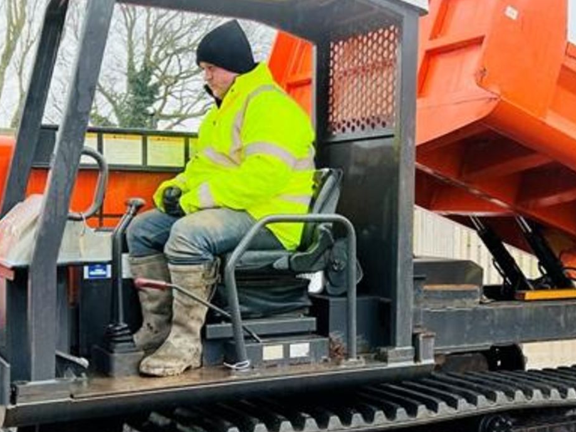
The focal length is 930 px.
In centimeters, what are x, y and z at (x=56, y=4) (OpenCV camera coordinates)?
(-95, -87, 392)

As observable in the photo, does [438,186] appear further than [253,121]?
Yes

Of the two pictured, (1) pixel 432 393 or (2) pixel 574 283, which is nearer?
(1) pixel 432 393

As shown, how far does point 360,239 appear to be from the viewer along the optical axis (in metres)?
3.90

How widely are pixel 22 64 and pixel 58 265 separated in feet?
59.8

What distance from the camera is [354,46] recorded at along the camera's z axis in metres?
4.08

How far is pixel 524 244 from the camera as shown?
17.2ft

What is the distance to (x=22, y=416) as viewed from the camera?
10.0 ft

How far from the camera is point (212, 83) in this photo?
389 centimetres

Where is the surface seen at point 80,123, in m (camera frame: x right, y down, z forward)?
(-0.70, -0.31, 3.18)

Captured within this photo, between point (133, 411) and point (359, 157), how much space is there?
4.69 feet

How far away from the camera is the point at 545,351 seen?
9437mm

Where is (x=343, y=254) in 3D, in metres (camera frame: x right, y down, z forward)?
(0.23, 0.15, 3.73)

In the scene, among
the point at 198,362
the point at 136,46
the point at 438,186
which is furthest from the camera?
the point at 136,46

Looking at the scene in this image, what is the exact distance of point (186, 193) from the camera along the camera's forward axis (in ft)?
12.6

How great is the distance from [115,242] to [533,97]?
182cm

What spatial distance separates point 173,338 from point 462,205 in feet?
7.16

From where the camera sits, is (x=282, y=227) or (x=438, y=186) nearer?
(x=282, y=227)

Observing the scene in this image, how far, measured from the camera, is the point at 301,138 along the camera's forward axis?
3684 mm

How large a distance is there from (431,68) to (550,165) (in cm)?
74

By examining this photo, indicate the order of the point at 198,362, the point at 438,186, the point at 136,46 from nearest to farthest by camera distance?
the point at 198,362
the point at 438,186
the point at 136,46

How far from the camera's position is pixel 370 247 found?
12.6 feet

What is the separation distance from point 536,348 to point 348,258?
6.65 meters
